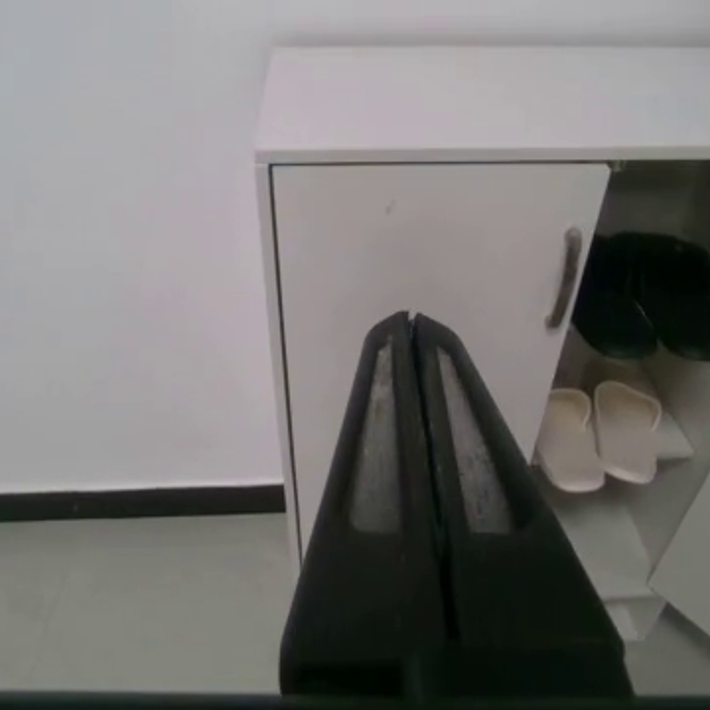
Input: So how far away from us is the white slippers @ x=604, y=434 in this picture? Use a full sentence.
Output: In this image, the depth of the white slippers @ x=604, y=434 is roughly 29.6 in.
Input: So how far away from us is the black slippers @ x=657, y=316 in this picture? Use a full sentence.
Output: In this image, the depth of the black slippers @ x=657, y=316 is roughly 24.1 in.
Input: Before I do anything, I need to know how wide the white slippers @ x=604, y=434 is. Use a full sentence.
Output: The true width of the white slippers @ x=604, y=434 is 2.9 in.
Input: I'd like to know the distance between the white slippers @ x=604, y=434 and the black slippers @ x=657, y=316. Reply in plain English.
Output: Straight-line distance, the white slippers @ x=604, y=434 to the black slippers @ x=657, y=316: 7.5 in.
